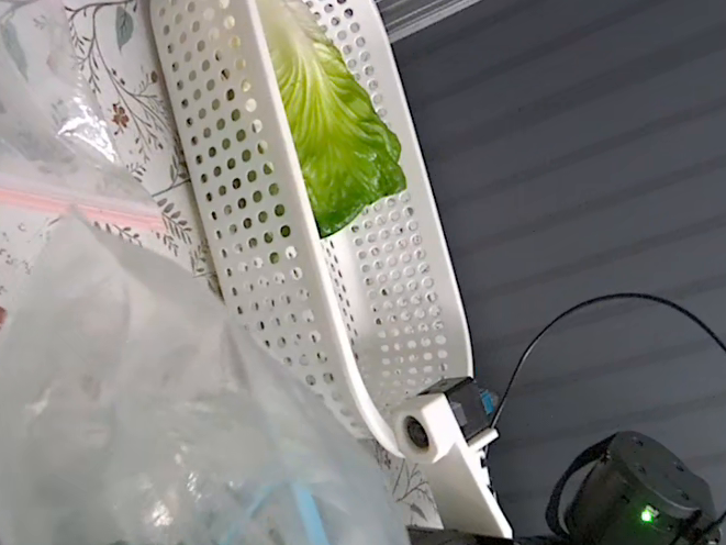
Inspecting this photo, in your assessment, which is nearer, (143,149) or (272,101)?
(272,101)

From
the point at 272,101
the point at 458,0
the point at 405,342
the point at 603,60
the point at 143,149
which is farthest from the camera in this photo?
the point at 458,0

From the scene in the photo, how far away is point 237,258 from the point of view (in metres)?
0.440

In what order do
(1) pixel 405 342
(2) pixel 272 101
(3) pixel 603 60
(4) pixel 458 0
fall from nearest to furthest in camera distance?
(2) pixel 272 101
(1) pixel 405 342
(3) pixel 603 60
(4) pixel 458 0

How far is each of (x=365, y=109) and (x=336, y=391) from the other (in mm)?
175

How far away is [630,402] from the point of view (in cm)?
81.4

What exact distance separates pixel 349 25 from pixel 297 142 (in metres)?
0.203

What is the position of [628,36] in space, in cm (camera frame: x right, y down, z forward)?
(28.9, -23.9, 80.7)

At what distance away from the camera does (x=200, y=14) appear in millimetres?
433

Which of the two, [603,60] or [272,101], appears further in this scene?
[603,60]

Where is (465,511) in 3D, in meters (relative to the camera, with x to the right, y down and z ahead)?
(0.057, 0.125, 0.408)

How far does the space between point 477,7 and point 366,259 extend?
1.311 feet

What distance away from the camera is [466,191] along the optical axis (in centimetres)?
87.9

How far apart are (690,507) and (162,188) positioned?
0.341 m

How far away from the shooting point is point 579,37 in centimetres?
82.8

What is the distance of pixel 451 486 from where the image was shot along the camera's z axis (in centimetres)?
40.8

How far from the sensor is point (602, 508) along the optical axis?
409 mm

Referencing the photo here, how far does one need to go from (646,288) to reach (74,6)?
24.73 inches

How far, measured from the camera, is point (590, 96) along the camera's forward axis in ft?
2.698

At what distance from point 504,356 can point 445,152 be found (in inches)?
9.37

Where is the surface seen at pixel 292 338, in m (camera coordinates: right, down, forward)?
(-0.040, 0.036, 0.424)

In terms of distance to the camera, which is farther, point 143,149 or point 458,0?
point 458,0

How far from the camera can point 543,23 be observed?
0.843 metres
